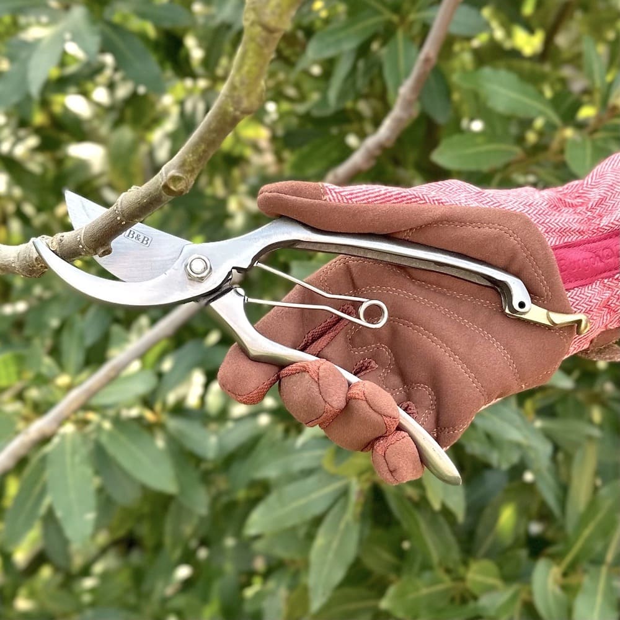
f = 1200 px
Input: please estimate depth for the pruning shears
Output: Approximately 454 millimetres
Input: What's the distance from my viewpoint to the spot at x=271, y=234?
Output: Approximately 455 millimetres
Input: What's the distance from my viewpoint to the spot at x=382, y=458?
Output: Approximately 434 millimetres
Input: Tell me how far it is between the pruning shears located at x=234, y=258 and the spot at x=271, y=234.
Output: Approximately 17 millimetres
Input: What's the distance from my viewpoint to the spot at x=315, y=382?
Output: Approximately 431 millimetres
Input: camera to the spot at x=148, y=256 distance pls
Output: Approximately 457 millimetres
